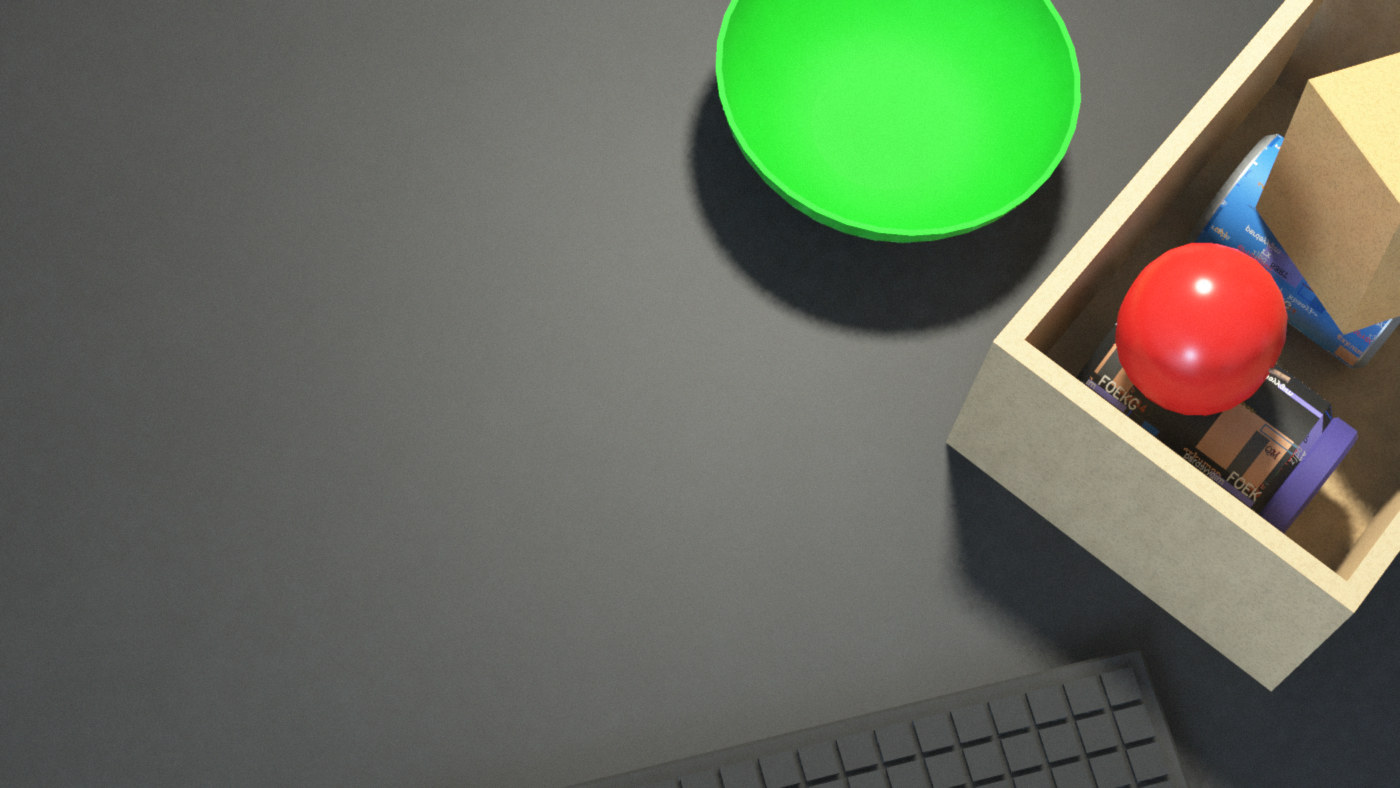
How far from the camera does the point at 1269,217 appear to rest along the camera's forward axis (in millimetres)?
1177

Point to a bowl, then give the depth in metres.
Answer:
(899, 107), 1.272 metres

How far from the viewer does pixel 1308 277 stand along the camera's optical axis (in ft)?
3.81

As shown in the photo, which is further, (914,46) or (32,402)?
(914,46)

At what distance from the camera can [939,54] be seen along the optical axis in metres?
1.28

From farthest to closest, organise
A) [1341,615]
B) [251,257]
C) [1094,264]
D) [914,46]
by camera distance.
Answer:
[914,46]
[251,257]
[1094,264]
[1341,615]

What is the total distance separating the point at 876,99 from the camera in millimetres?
1273

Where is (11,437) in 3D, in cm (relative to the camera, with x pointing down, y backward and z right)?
(2.1, -115.8, -33.5)

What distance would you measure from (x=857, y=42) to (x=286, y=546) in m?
0.41

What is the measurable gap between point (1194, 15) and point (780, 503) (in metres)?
0.38

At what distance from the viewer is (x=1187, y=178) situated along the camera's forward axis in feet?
4.07

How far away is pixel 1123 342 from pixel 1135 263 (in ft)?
0.55

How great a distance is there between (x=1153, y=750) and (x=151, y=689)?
47.2 cm

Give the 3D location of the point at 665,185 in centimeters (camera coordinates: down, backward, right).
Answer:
(-10.9, -124.5, -1.8)

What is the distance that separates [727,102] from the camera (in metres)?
1.20

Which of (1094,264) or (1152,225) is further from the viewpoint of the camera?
(1152,225)

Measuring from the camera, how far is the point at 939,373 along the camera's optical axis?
3.986ft

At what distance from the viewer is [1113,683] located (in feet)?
3.73
